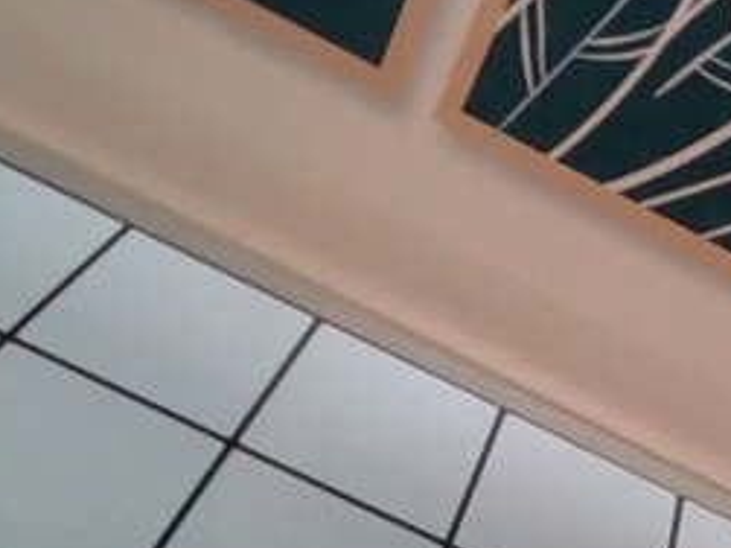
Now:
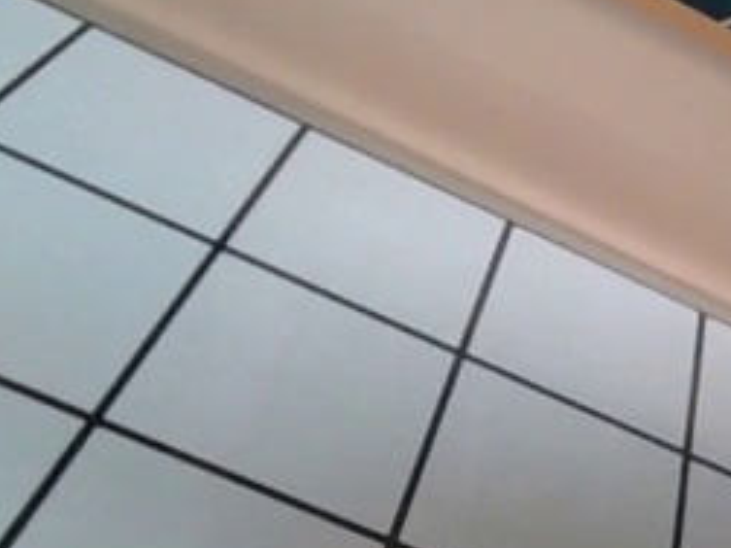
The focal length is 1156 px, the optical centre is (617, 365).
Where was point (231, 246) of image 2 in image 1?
[243, 443]
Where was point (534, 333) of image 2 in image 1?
[517, 522]
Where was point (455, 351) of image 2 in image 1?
[442, 542]
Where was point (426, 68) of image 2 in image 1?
[432, 264]
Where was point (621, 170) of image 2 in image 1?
[609, 359]
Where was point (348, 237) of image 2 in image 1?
[350, 430]
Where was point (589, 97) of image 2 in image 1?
[580, 295]
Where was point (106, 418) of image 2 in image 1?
out of view
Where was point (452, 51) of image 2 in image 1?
[456, 250]
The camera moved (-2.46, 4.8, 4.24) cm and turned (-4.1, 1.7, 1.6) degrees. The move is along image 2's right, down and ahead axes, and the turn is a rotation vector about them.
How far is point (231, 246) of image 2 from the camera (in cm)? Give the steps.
Same point in image 1: (243, 443)
Lens distortion: small
Corrected for the turn = (243, 443) rotated by (4.1, -1.7, -1.6) degrees = (207, 371)
Shift in y = 371 - 246 = 125 px
Pixels from centre = 371 - 365 = 6 px
Depth = (focal length * move down - pixels from centre * move ahead) / shift = (1156 * 4.8 - 6 * 4.24) / 125 = (5548.8 - 25.44) / 125 = 5523.36 / 125 = 44.2 cm
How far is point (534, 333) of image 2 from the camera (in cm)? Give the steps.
Same point in image 1: (517, 522)
Lens distortion: small
Corrected for the turn = (517, 522) rotated by (4.1, -1.7, -1.6) degrees = (486, 442)
Shift in y = 442 - 333 = 109 px
Pixels from centre = 442 - 365 = 77 px
Depth = (focal length * move down - pixels from centre * move ahead) / shift = (1156 * 4.8 - 77 * 4.24) / 109 = (5548.8 - 326.48) / 109 = 5222.32 / 109 = 47.9 cm
